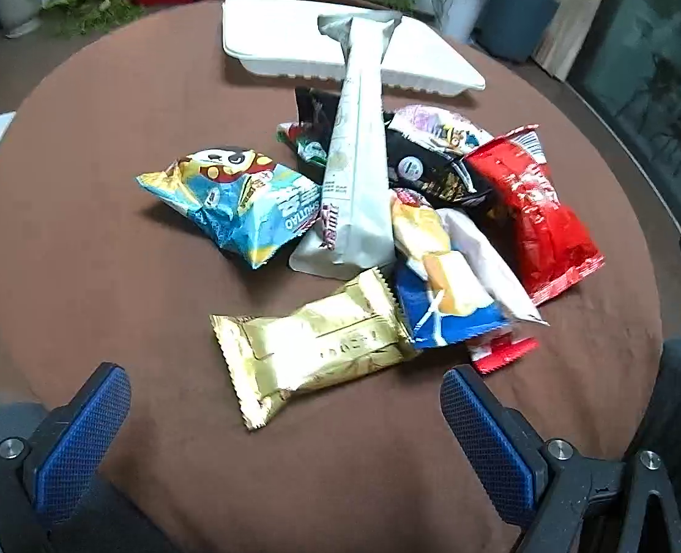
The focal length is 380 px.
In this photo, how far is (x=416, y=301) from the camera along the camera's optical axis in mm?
175

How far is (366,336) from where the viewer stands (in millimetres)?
170

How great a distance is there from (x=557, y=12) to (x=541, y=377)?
255.0cm

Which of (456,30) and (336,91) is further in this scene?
(456,30)

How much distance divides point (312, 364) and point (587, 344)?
0.636 ft

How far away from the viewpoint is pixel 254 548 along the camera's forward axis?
119 millimetres

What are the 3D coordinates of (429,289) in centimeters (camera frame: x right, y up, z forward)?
(4.3, -0.6, 17.7)

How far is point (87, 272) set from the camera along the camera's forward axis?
162mm

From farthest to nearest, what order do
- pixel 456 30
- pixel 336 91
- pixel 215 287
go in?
pixel 456 30, pixel 336 91, pixel 215 287

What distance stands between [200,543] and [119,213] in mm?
175

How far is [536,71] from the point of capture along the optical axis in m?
1.987

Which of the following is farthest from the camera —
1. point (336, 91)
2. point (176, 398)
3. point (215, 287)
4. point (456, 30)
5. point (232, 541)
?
point (456, 30)

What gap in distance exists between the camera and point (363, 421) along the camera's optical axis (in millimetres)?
159

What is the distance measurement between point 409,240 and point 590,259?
0.490 feet

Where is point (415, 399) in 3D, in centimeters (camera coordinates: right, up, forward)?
(3.7, -5.8, 17.0)

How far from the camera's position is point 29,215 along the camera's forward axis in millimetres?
169

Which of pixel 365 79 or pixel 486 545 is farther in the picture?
pixel 365 79

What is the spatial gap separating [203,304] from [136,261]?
1.75 inches

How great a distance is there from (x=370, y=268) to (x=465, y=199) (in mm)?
86

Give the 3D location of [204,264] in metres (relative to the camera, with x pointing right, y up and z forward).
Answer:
(-0.068, 0.006, 0.182)

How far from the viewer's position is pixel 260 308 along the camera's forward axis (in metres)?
0.177

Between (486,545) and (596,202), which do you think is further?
(596,202)

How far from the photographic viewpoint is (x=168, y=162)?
0.216m
